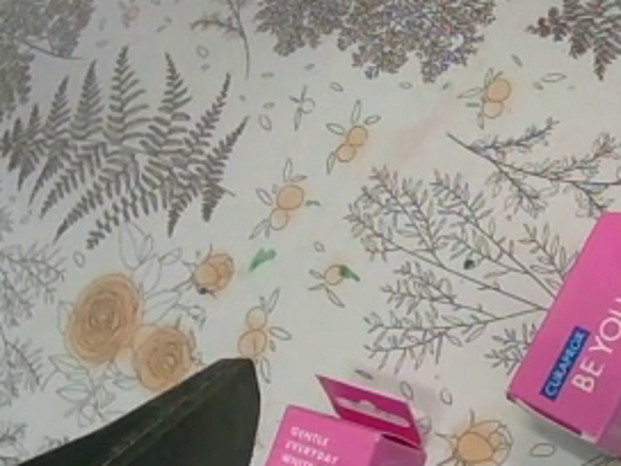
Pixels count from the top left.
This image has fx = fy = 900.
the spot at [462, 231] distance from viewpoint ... 323 mm.
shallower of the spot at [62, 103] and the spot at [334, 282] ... The spot at [334, 282].
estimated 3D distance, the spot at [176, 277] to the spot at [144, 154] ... 68 mm.
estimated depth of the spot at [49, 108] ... 475 mm.
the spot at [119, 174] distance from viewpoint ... 430 mm.
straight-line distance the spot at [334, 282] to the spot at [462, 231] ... 54 mm.
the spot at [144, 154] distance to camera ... 426 mm.
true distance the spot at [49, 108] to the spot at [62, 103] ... 9 mm.
